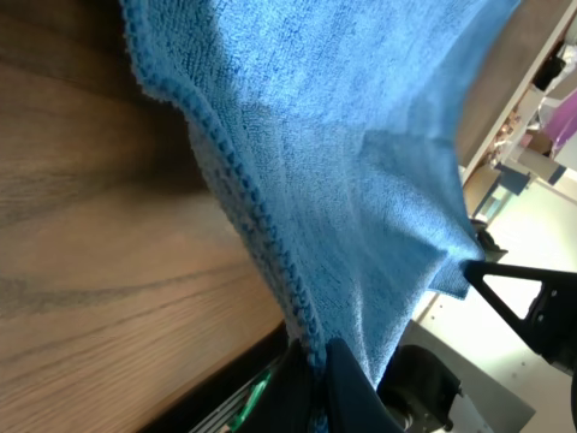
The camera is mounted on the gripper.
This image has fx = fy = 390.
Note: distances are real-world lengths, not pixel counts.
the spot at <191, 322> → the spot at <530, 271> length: 0.250 meters
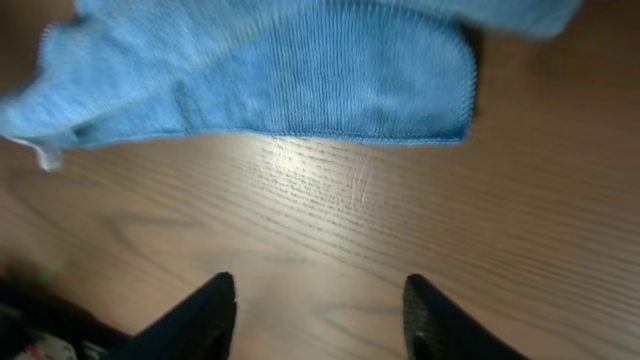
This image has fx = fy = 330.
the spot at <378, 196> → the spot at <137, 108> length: 0.159 meters
